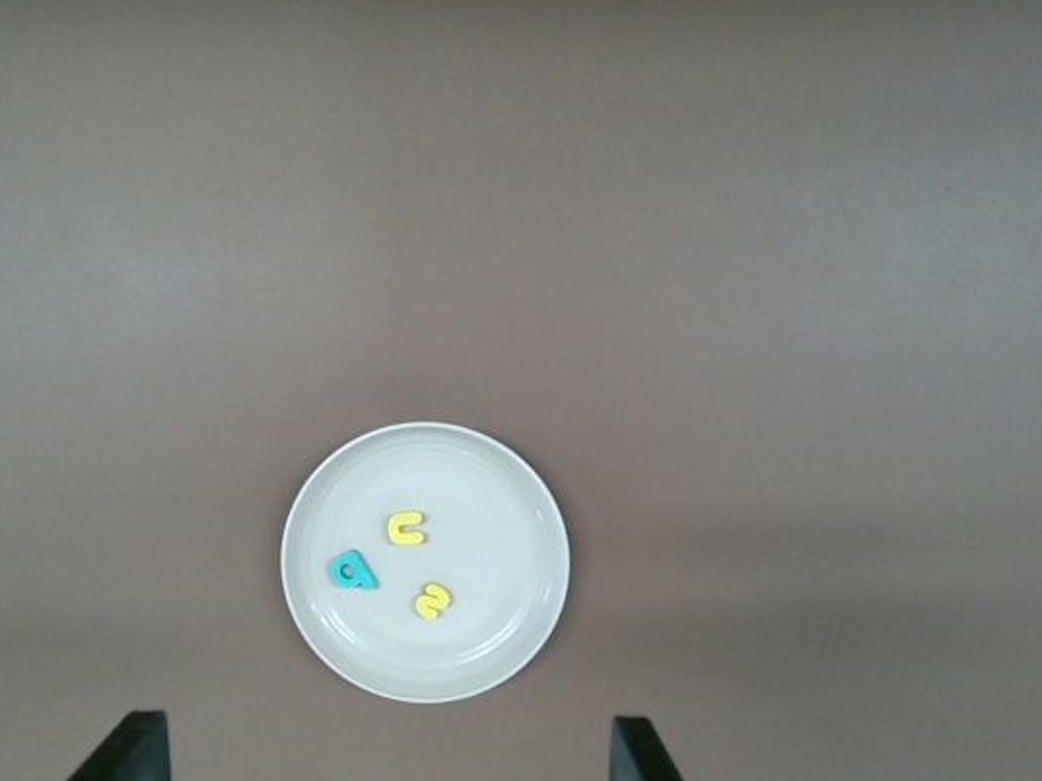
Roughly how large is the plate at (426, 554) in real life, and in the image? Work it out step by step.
Physical size: about 19.8 cm
Opposite edges: (325, 461), (525, 662)
Apparent size = sqrt((525 - 325)^2 + (662 - 461)^2) = 284 px
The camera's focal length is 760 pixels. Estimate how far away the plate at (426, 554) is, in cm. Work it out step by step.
Depth = focal length * physical size / apparent size = 760 * 19.8 / 284 = 53.0 cm
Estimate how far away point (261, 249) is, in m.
0.521
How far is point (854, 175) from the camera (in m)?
0.499
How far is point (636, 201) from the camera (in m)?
0.507
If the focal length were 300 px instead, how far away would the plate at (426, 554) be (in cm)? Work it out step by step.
Depth = focal length * physical size / apparent size = 300 * 19.8 / 284 = 20.9 cm
